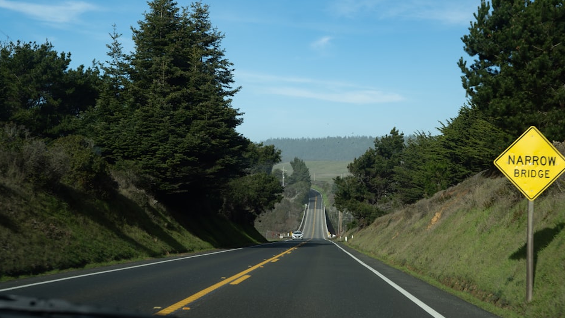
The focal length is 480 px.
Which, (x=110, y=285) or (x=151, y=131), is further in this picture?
(x=151, y=131)

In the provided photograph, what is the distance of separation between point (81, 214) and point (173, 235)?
9.84 meters

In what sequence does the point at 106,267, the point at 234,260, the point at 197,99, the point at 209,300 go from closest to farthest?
the point at 209,300, the point at 106,267, the point at 234,260, the point at 197,99

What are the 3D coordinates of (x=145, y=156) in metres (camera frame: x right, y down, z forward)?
(-9.26, -0.14, 32.79)

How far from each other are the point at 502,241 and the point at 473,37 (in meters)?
14.1

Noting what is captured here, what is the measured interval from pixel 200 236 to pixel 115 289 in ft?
89.6

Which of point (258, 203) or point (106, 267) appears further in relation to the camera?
point (258, 203)

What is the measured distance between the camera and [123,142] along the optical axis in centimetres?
3349

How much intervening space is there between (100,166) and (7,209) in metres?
9.01

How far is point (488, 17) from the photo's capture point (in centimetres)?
2345

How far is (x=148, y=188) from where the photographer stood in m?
33.2

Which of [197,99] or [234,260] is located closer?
[234,260]

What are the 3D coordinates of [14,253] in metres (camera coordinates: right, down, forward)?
(-7.49, 2.66, 13.63)

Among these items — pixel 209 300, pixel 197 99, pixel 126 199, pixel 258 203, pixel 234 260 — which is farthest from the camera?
pixel 258 203

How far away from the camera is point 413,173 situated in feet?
170

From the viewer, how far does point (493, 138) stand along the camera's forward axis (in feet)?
82.4

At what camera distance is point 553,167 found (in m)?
9.44

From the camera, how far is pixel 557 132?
64.3ft

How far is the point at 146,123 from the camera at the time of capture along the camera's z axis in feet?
108

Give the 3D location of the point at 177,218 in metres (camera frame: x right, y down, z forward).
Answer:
(-7.72, 4.41, 35.62)

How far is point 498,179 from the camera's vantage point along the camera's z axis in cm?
2188

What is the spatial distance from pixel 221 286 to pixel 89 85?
1844 inches

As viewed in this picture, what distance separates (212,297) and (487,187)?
1685 cm
